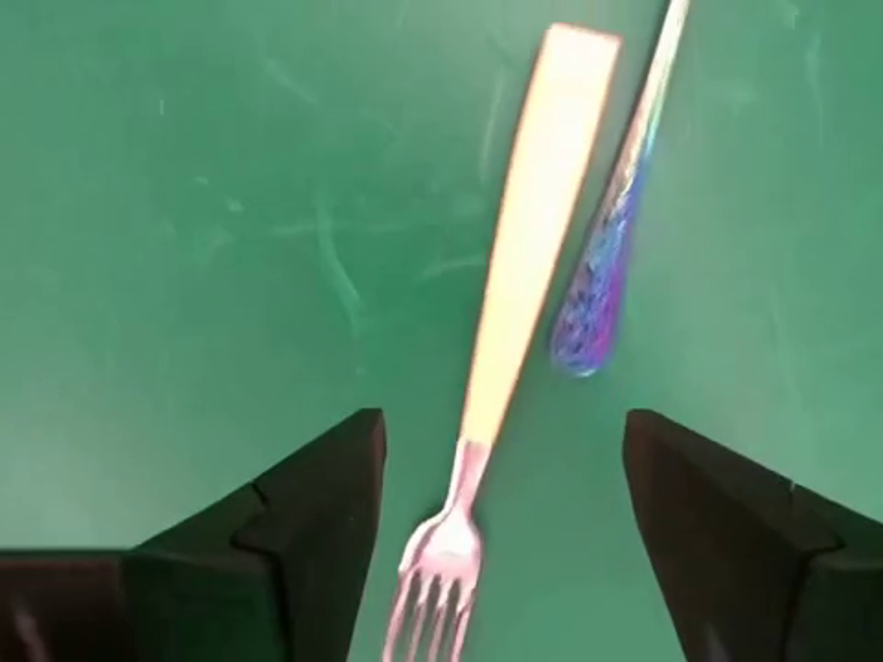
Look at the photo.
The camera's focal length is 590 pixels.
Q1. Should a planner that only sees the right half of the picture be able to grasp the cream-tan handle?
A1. Yes.

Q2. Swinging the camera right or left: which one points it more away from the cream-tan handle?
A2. Left.

